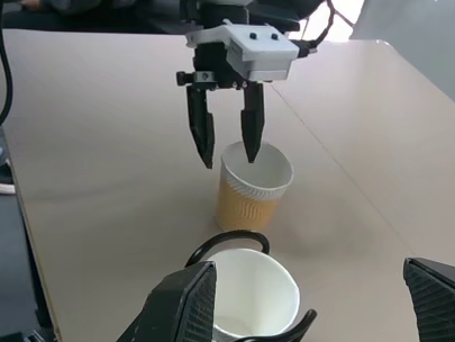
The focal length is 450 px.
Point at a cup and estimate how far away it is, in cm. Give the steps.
Pixel: (252, 188)
Edges: (220, 184), (285, 190)
Span in pixels = √((285 − 220)² + (190 − 184)²) = 65 px
Physical span ≈ 6.5 cm
Depth = focal length × physical span ÷ span in pixels = 450 × 6.5 ÷ 65 = 45.0 cm
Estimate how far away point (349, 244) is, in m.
0.521
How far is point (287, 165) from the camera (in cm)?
44.6
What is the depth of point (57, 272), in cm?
38.8
